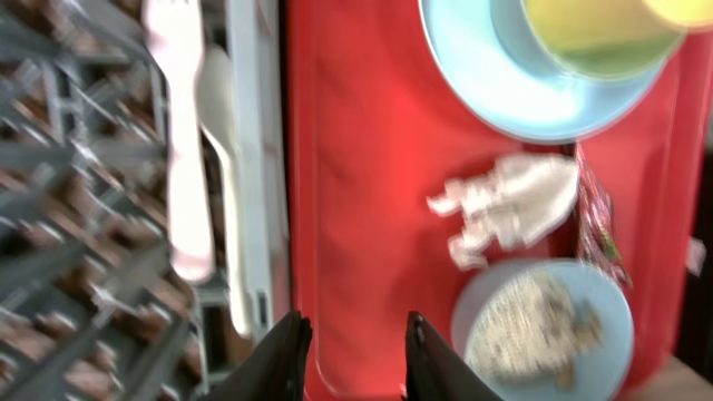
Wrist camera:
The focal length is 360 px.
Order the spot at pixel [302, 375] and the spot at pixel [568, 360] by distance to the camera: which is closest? the spot at pixel [302, 375]
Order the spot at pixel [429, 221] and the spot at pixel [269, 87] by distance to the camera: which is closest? the spot at pixel [269, 87]
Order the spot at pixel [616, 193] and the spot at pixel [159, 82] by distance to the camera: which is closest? the spot at pixel [159, 82]
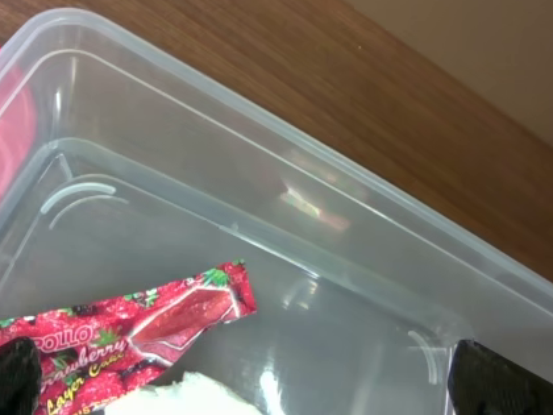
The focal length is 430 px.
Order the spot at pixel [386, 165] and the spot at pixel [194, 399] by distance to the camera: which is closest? the spot at pixel [194, 399]
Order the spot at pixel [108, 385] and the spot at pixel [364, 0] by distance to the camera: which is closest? the spot at pixel [108, 385]
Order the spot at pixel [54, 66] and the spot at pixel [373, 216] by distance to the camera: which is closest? the spot at pixel [54, 66]
